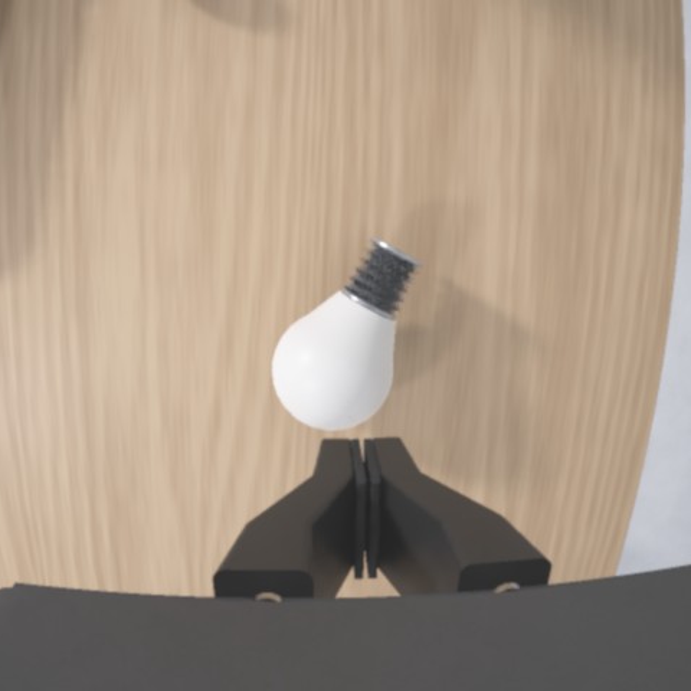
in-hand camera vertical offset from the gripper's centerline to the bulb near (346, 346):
0.005 m up.
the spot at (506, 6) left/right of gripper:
Right.
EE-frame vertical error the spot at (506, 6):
0.152 m up.
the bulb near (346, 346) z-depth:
0.238 m.
